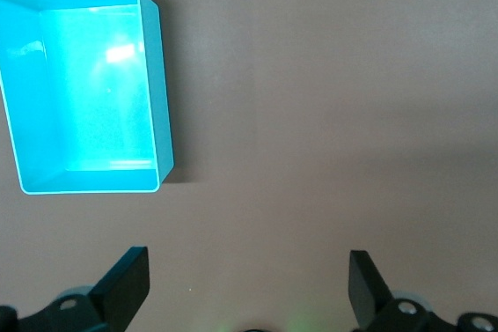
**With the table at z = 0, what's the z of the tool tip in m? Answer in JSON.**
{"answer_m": 0.466}

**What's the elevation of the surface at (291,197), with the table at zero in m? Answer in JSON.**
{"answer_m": 0.000}

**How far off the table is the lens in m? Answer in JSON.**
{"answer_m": 0.614}

